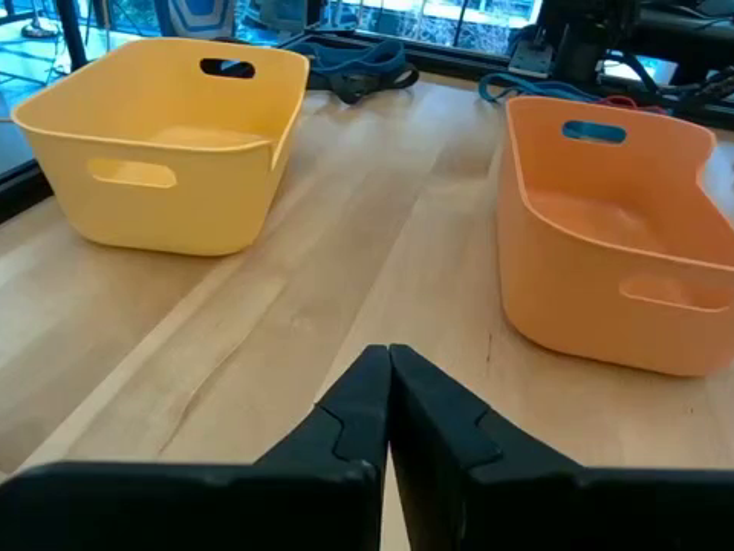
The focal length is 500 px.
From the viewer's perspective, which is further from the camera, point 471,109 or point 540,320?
point 471,109

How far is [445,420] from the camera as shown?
0.231 ft

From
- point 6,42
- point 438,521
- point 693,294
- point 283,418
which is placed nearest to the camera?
point 438,521

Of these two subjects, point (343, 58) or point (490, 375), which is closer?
point (490, 375)

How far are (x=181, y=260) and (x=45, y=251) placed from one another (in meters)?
0.081

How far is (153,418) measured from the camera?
0.688 feet

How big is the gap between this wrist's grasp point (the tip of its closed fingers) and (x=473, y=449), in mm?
48

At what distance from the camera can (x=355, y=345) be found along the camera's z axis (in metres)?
0.259

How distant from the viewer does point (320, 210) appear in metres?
0.359

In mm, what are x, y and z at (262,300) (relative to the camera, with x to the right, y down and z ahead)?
(-59, 14, 276)

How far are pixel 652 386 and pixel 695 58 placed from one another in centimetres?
77.9

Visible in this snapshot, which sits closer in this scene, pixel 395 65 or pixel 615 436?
pixel 615 436

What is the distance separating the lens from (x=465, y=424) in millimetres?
69

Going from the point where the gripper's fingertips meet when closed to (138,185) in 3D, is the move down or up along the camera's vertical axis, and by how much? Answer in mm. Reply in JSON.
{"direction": "up", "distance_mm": 68}

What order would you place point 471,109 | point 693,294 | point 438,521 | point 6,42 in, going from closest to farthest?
point 438,521
point 693,294
point 471,109
point 6,42

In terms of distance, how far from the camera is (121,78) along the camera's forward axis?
13.95 inches

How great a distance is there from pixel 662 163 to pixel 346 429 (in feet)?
1.261

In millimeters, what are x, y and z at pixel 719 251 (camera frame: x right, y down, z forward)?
(209, -14, 302)

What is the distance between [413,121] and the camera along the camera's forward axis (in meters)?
0.518

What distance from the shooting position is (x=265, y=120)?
418 millimetres

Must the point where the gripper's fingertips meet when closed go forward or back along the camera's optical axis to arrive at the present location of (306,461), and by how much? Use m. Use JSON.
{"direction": "back", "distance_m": 0.053}

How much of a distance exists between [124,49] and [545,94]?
430 millimetres

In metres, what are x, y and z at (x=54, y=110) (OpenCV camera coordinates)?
(-0.185, -0.097, 0.282)

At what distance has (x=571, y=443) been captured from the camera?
228 millimetres

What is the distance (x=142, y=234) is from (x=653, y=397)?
0.290m

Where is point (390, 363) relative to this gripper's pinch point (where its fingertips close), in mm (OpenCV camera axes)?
(0, -3, -16)
